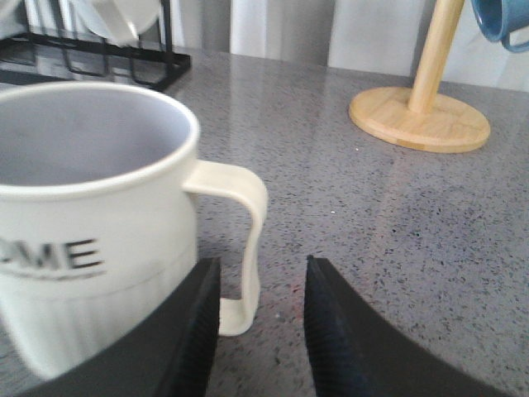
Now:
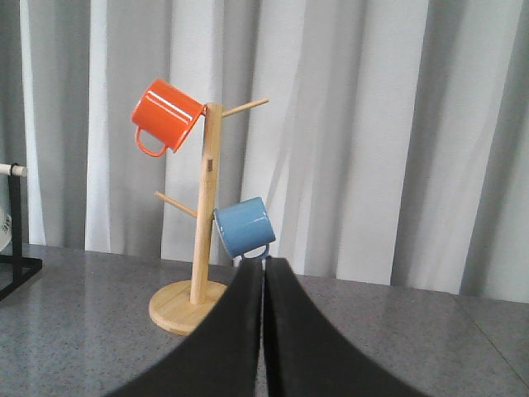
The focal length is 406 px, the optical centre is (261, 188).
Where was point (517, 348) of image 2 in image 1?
out of view
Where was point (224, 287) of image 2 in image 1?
[445, 97]
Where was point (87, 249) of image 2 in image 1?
[234, 52]
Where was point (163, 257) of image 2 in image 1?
[332, 65]
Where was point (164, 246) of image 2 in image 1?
[334, 50]
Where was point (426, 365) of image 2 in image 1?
out of view
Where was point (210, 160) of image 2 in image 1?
out of view
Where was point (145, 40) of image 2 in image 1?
out of view
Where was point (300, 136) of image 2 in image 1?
out of view
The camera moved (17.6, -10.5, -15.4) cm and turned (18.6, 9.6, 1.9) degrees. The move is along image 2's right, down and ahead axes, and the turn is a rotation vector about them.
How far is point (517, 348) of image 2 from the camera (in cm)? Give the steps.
In image 1: out of view, so can't triangulate
Estimated depth ≈ 57.1 cm
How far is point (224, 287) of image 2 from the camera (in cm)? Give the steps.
In image 1: (445, 97)
Lens distortion: small
Without the rotation = (445, 97) rotated by (-18.6, -9.6, -1.9) degrees = (364, 228)
Shift in x = 364 − 224 = 140 px
Pixels from centre = 364 − 261 = 103 px
Depth = (focal length × move right − pixels from centre × move ahead) ÷ shift = (406 × 17.6 − 103 × (-15.4)) ÷ 140 = (7145.6 − (-1586.2)) ÷ 140 = 8731.8 ÷ 140 = 62.4 cm
